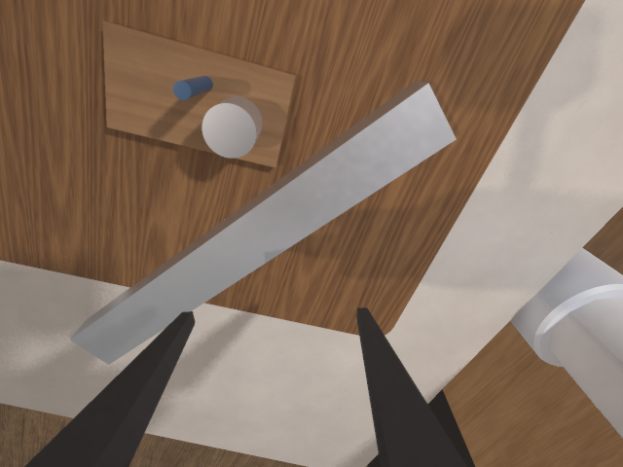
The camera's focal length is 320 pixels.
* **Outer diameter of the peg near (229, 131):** 2.6 cm
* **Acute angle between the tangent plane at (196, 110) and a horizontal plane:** 0°
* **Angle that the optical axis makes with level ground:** 61°
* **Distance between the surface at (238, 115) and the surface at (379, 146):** 7.7 cm
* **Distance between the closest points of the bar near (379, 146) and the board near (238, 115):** 0.9 cm
